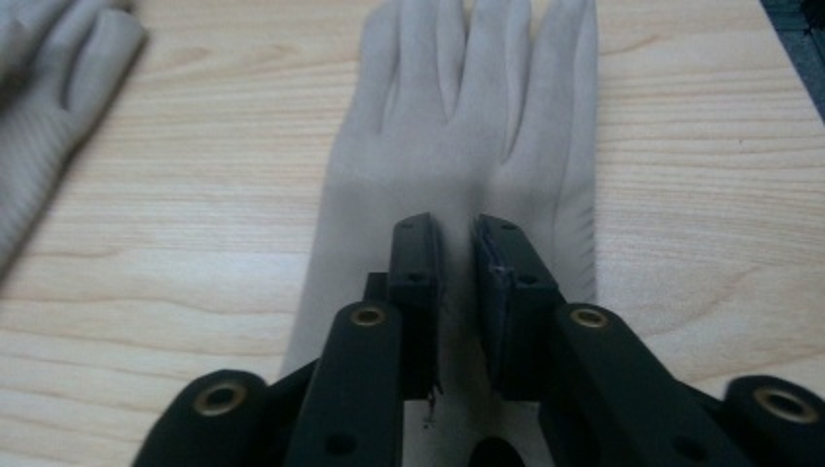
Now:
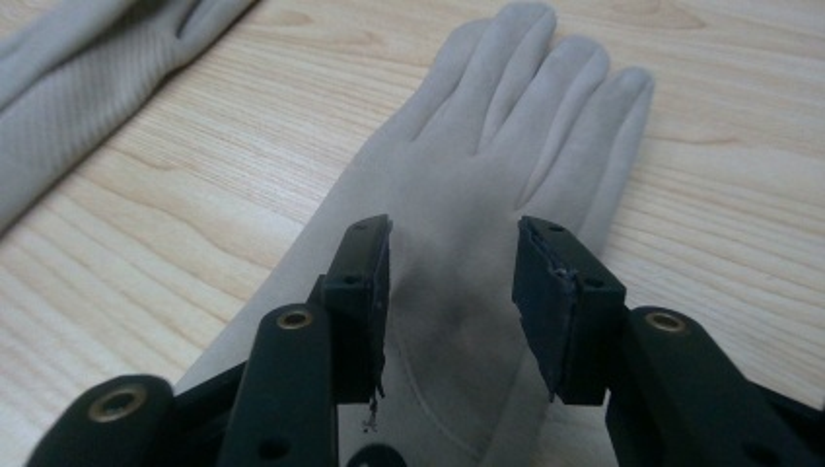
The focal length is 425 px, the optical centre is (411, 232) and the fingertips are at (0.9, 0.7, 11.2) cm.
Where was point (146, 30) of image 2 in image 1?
[24, 112]
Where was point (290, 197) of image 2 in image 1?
[270, 231]
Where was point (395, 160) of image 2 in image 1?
[373, 157]
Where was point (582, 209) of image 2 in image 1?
[564, 143]
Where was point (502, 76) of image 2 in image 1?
[438, 43]
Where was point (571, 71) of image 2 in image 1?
[500, 18]
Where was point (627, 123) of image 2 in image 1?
[580, 45]
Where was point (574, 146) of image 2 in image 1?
[540, 83]
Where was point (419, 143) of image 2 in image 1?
[388, 131]
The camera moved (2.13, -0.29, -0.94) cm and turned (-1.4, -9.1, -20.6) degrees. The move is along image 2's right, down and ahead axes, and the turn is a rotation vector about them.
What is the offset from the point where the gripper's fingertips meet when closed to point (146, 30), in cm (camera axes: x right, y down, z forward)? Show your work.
In image 1: (24, 112)
Lens distortion: small
With the camera's turn undone = (24, 112) rotated by (1.4, 9.1, 20.6) degrees = (187, 10)
Disparity in x = 187 - 146 = 41 px
Pixels from centre = 187 - 411 = -224 px
Depth = (focal length × move right - pixels from centre × move ahead) / disparity = (425 × 2.13 - (-224) × (-0.94)) / 41 = (905.25 - 210.56) / 41 = 694.69 / 41 = 16.9 cm
Right of the camera ≈ -10.7 cm
Down from the camera ≈ -8.2 cm
From the fingertips = (right, down, depth) - fingertips = (-10.7, -8.2, 16.9) - (0.9, 0.7, 11.2) = (-11.6, -8.9, 5.7) cm
Between the fingers? no
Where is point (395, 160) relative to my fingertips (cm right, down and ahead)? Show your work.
In image 1: (373, 157)
Lens distortion: small
With the camera's turn undone = (373, 157) rotated by (1.4, 9.1, 20.6) degrees = (470, 150)
Disparity in x = 470 - 395 = 75 px
Pixels from centre = 470 - 411 = 59 px
Depth = (focal length × move right - pixels from centre × move ahead) / disparity = (425 × 2.13 - 59 × (-0.94)) / 75 = (905.25 - (-55.46)) / 75 = 960.71 / 75 = 12.8 cm
Right of the camera = (x - centre x) × depth / focal length = (395 - 411) × 12.8 / 425 = -0.5 cm
Down from the camera = (y - centre y) × depth / focal length = (160 - 232) × 12.8 / 425 = -2.2 cm
From the fingertips = (right, down, depth) - fingertips = (-0.5, -2.2, 12.8) - (0.9, 0.7, 11.2) = (-1.4, -2.9, 1.6) cm
Between the fingers? no
